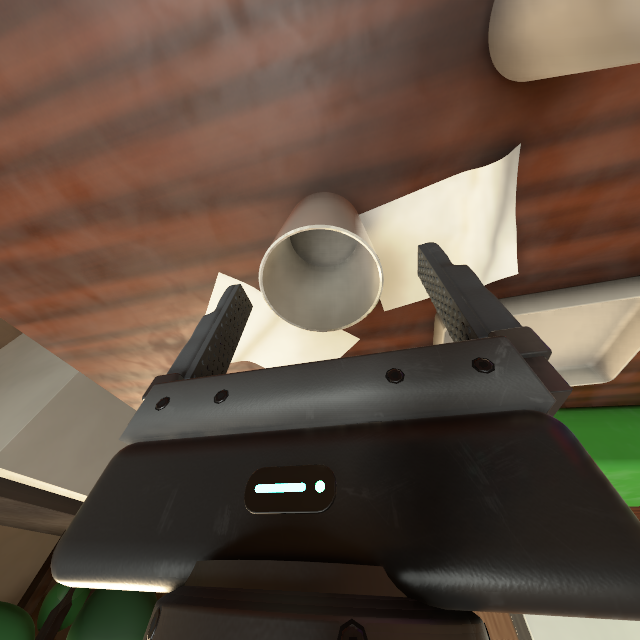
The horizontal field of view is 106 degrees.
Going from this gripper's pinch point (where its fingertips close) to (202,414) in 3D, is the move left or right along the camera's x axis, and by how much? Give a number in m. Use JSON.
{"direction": "left", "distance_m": 0.038}

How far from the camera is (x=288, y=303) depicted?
17.1 cm

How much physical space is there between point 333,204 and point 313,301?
0.229 ft

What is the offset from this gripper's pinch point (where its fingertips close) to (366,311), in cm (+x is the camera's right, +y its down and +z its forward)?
(2.6, 2.1, 0.2)

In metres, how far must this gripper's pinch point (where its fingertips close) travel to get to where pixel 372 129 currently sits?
0.110

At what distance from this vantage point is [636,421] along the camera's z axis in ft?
1.130

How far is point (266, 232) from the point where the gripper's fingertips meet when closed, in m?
0.096

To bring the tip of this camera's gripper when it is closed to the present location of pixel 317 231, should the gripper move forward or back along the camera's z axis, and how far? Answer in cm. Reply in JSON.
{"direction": "forward", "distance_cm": 5.0}

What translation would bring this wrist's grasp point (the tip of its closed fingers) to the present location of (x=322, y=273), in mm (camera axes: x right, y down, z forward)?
(-2, -16, 64)

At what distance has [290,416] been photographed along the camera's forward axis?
0.199 feet

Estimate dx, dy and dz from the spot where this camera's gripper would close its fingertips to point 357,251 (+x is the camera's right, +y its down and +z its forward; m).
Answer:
(0.028, -0.032, 0.051)

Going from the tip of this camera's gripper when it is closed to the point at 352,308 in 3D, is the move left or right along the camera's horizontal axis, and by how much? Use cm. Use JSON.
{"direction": "right", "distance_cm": 1.9}

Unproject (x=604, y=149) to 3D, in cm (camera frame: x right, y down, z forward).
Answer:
(19.9, -11.9, 16.7)

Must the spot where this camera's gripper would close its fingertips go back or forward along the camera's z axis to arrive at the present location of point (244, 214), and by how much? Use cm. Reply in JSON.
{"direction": "forward", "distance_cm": 5.2}

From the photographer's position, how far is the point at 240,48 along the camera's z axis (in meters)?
0.142

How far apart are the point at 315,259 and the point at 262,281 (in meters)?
0.089

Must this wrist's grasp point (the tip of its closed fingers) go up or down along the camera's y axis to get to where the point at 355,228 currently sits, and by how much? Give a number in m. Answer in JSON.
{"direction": "up", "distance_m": 0.024}

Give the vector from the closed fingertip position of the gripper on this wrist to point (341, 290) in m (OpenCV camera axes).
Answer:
(0.013, 0.003, 0.039)

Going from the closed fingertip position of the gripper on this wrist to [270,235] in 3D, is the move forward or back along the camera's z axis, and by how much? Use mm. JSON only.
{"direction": "forward", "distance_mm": 63}

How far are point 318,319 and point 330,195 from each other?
94 mm
